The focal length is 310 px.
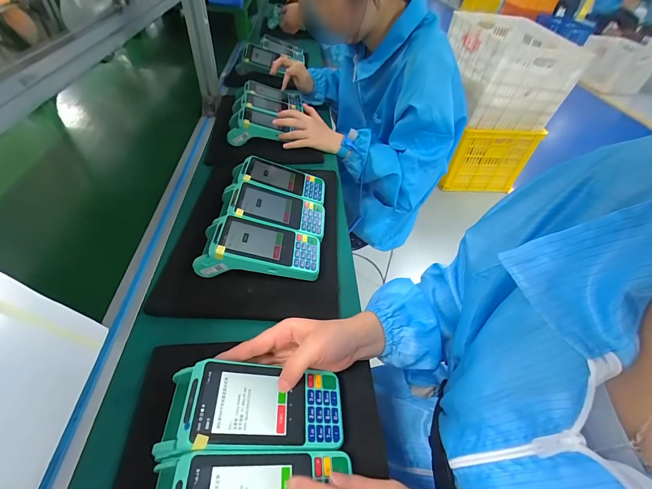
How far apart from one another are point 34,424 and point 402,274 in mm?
2096

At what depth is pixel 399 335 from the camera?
354 mm

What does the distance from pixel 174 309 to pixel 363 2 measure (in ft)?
1.954

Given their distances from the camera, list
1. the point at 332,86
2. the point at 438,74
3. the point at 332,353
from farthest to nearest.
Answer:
the point at 332,86 → the point at 438,74 → the point at 332,353

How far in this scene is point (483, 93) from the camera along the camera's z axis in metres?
1.264

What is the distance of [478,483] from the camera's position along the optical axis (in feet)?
0.750

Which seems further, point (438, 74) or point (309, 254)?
point (438, 74)

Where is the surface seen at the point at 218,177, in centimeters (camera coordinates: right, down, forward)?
(-21.2, -13.3, 60.4)

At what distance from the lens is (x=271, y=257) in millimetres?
423

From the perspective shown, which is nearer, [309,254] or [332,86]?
[309,254]

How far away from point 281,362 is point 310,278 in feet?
0.425

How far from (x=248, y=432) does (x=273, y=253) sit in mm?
220

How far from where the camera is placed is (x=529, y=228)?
0.253m

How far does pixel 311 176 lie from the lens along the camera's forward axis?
1.879 feet

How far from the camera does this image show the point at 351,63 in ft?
2.241

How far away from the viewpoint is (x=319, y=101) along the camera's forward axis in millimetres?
798

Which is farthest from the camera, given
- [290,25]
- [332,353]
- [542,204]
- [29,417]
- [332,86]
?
[290,25]

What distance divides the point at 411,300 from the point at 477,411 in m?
0.139

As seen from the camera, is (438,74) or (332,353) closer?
(332,353)

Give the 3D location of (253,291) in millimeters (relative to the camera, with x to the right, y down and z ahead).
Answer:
(-99, 65, 422)

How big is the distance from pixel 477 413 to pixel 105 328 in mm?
416

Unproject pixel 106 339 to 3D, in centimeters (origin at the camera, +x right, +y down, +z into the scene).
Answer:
(-26.8, 11.6, 37.4)

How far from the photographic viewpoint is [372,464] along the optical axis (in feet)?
0.972
